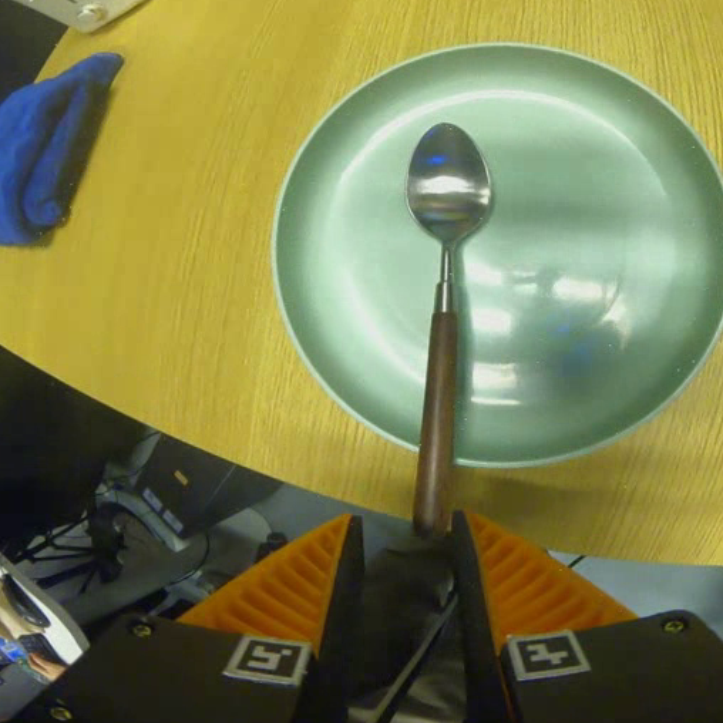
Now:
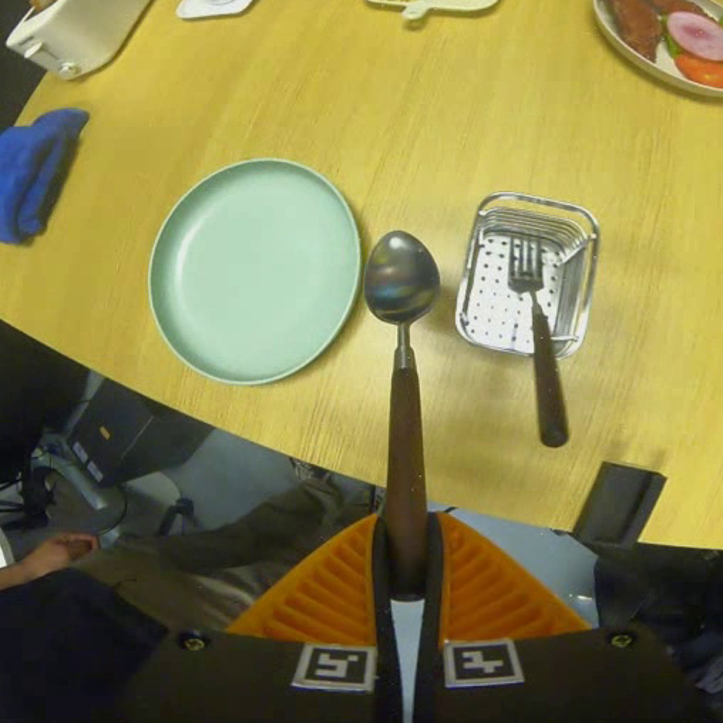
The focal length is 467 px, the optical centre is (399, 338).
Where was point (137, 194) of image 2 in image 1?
[216, 141]
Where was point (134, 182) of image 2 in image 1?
[209, 126]
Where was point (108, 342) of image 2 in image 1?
[194, 389]
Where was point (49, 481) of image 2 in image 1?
[118, 522]
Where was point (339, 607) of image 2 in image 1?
on the gripper
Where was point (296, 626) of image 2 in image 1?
on the gripper
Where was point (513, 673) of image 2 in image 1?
on the gripper
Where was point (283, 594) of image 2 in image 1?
on the gripper
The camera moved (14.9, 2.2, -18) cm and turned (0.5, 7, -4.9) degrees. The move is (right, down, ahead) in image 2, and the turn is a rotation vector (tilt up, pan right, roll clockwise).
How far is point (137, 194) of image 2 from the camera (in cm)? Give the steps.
Match in image 1: (216, 141)
Lens distortion: too large to triangulate
Depth by eye ≈ 43.9 cm
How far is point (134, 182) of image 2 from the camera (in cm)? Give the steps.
Match in image 1: (209, 126)
Lens distortion: too large to triangulate
Depth by eye ≈ 44.1 cm
